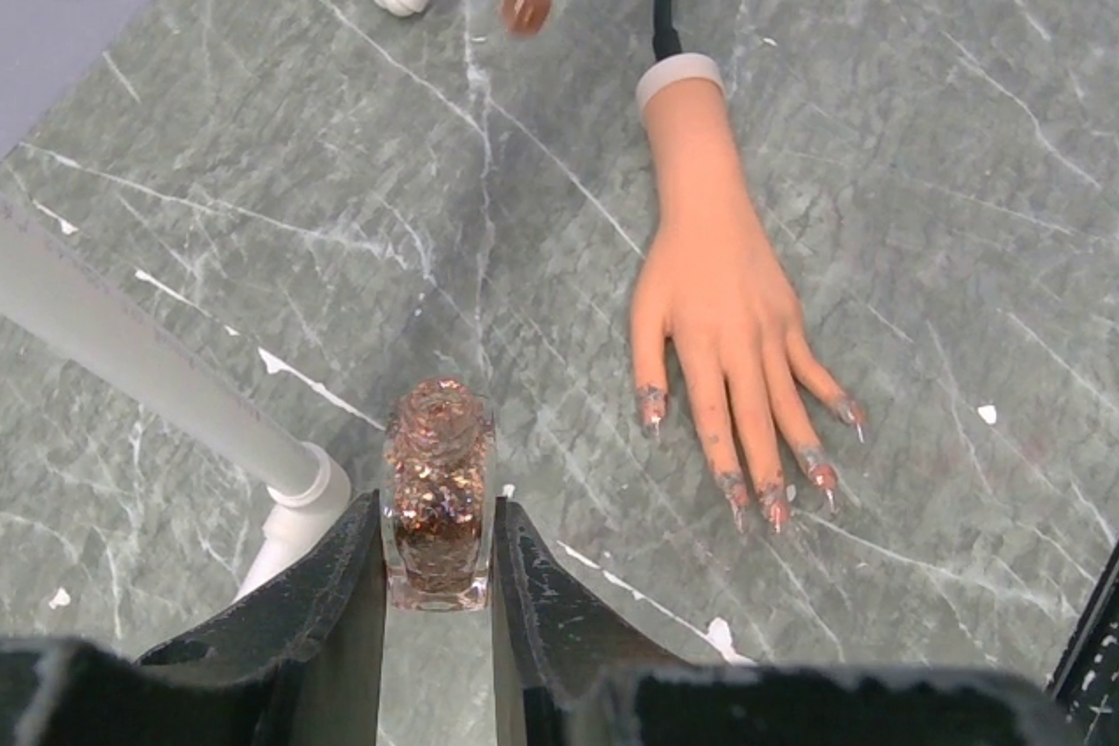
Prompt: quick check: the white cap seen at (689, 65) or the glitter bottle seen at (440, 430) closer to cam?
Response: The glitter bottle.

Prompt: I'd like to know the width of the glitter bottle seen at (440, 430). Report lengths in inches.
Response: Roughly 0.8 inches.

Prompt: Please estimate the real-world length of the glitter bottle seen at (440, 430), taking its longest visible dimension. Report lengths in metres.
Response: Roughly 0.045 metres.

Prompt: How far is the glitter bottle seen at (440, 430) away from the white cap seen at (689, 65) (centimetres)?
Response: Roughly 37.1 centimetres.

